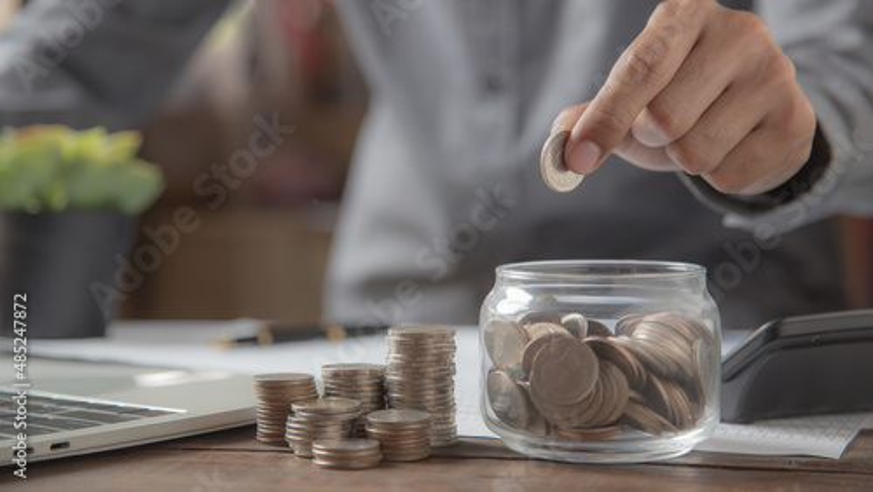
**Question:** Please tell me the depth of the silver coin located at (564,370) as seen from the camera. Answer in a sentence.
**Answer:** Relative to the camera, the silver coin located at (564,370) sits at a depth of 20.5 inches.

**Question:** Please tell me the depth of the pen on table as seen from the camera. Answer in a sentence.
**Answer:** Relative to the camera, the pen on table sits at a depth of 33.2 inches.

**Question:** Please tell me the depth of the surface at (508,245) as seen from the camera. Answer in a sentence.
**Answer:** Relative to the camera, the surface at (508,245) sits at a depth of 38.2 inches.

**Question:** Please tell me the depth of the glass jar located at (601,360) as seen from the camera. Answer in a sentence.
**Answer:** Relative to the camera, the glass jar located at (601,360) sits at a depth of 20.5 inches.

**Question:** Please tell me the depth of the surface at (858,102) as seen from the camera. Answer in a sentence.
**Answer:** Relative to the camera, the surface at (858,102) sits at a depth of 29.9 inches.

